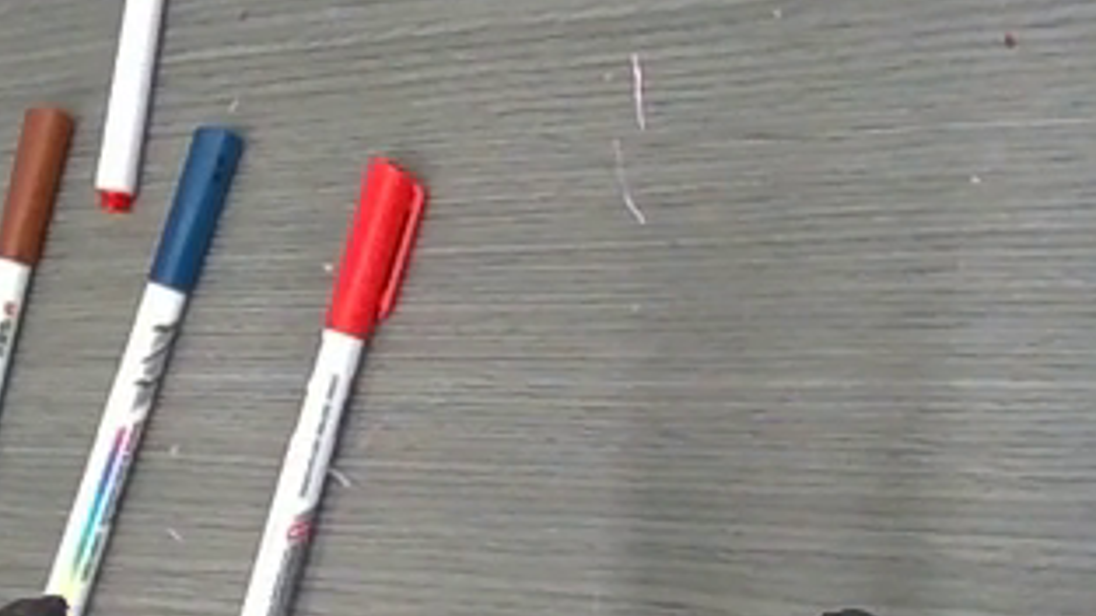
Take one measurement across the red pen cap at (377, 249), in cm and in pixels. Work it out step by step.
Physical span ≈ 4.0 cm
Edge pixels: (352, 333), (402, 169)
Span in the image = √((402 - 352)² + (333 - 169)²) = 171 px
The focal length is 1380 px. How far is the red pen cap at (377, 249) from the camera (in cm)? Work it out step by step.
Distance = focal length × physical span / span in the image = 1380 × 4.0 / 171 = 32.3 cm
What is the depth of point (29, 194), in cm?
36.3
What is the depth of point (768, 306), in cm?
29.6
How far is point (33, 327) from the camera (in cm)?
37.3
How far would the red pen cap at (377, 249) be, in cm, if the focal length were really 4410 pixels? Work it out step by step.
Distance = focal length × physical span / span in the image = 4410 × 4.0 / 171 = 103.2 cm
